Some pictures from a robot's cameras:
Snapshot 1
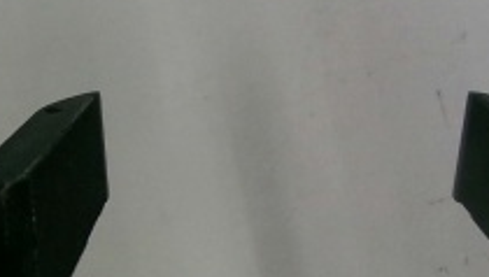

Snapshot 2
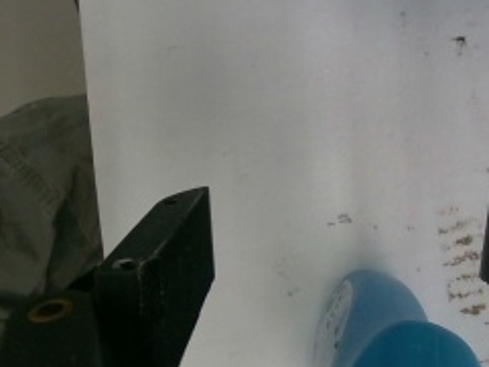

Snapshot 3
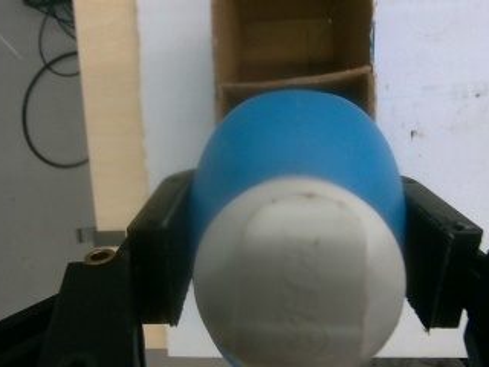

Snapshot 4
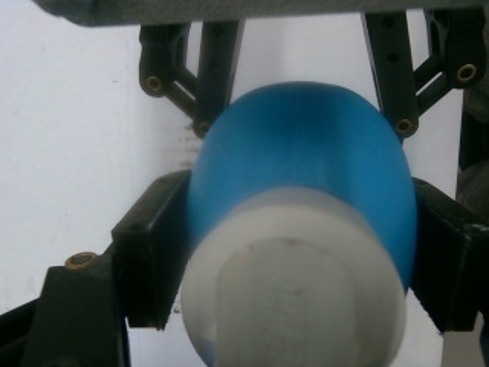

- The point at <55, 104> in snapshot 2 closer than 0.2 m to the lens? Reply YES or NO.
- NO.
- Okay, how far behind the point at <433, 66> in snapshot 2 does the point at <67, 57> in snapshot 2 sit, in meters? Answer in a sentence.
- The front-to-back separation from the point at <433, 66> in snapshot 2 back to the point at <67, 57> in snapshot 2 is 0.801 m.
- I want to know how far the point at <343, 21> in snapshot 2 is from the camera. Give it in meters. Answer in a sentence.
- The point at <343, 21> in snapshot 2 is at a depth of 0.296 m.
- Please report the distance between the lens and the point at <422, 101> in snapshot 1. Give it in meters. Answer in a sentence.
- Along the camera's viewing axis, the point at <422, 101> in snapshot 1 is 0.213 m out.
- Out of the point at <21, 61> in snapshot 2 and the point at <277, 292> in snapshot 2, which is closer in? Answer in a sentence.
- The nearer to the camera, of the point at <21, 61> in snapshot 2 and the point at <277, 292> in snapshot 2, is the point at <277, 292> in snapshot 2.
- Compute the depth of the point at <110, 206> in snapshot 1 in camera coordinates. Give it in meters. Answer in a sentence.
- Judging by eye, the point at <110, 206> in snapshot 1 is 0.212 m from the camera.
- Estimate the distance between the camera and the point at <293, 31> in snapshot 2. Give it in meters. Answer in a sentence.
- The point at <293, 31> in snapshot 2 has a depth from the camera of 0.302 m.
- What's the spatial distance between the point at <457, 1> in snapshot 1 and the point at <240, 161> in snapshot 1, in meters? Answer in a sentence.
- Going straight from the point at <457, 1> in snapshot 1 to the point at <240, 161> in snapshot 1 covers 0.116 m.
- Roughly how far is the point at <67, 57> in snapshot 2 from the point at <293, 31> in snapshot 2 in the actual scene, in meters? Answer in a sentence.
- The actual distance between the point at <67, 57> in snapshot 2 and the point at <293, 31> in snapshot 2 is close to 0.914 m.
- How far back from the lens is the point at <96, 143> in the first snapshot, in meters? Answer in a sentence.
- The depth at the point at <96, 143> in the first snapshot is 0.097 m.
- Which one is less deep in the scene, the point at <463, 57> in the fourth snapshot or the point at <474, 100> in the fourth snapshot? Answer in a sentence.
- Of the two, the point at <463, 57> in the fourth snapshot and the point at <474, 100> in the fourth snapshot, the one nearest the camera is the point at <463, 57> in the fourth snapshot.
